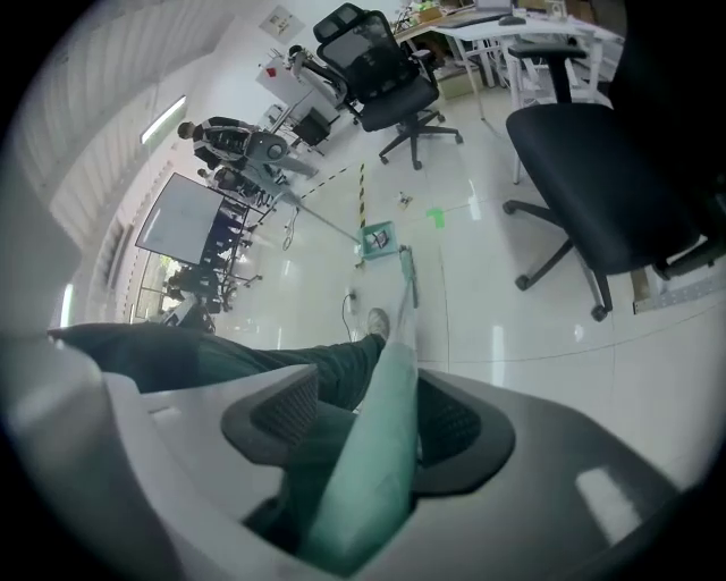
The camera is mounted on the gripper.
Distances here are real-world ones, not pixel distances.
spatial distance the point at x=231, y=215 to the point at x=521, y=314 - 4.38 m.
the point at x=320, y=215 ↔ the point at x=277, y=321 distance - 1.23 m.
depth difference (the point at x=277, y=321 farther than the point at x=521, y=314) - 1.12 m.
camera-to-point at x=501, y=344 distance - 0.62 m.
the point at x=503, y=170 z distance from camera - 0.72 m.
camera depth of the point at x=231, y=215 - 2.83 m.
closer to viewer the point at x=307, y=202 vs the point at x=320, y=215 - The point at x=320, y=215.
